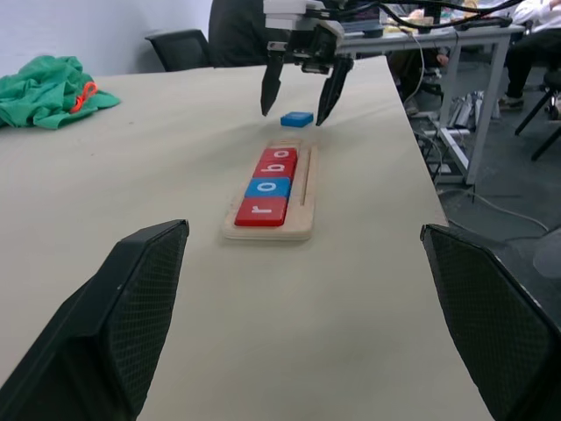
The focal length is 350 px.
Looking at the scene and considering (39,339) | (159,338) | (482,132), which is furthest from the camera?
(482,132)

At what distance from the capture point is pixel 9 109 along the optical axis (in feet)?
1.523

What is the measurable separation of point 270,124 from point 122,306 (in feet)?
1.189

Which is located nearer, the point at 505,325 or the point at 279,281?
the point at 505,325

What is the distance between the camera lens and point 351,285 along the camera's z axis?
17.5cm

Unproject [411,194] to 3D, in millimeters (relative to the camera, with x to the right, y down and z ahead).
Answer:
(95, -13, 252)

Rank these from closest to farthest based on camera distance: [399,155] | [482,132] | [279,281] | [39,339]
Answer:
[39,339]
[279,281]
[399,155]
[482,132]

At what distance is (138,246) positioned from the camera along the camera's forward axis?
0.240 ft

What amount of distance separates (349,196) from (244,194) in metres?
0.078

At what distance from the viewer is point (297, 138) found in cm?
36.0

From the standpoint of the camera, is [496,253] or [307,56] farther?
[307,56]

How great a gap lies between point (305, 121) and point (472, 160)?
4.390ft

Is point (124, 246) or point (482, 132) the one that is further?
point (482, 132)

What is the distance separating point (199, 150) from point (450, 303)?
1.024ft

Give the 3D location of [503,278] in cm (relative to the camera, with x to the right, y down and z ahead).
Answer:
(4.3, 1.3, 6.5)

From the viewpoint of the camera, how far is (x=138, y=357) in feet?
0.220

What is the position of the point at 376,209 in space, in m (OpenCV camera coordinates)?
(0.065, -0.002, 0.238)

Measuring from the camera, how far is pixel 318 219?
0.233m

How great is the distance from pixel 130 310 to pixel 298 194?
19.2 cm

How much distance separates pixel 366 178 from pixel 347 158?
4.1cm

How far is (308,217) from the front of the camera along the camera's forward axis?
221mm

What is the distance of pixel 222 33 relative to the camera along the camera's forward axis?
1.049 m

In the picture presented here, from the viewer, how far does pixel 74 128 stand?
0.468 meters
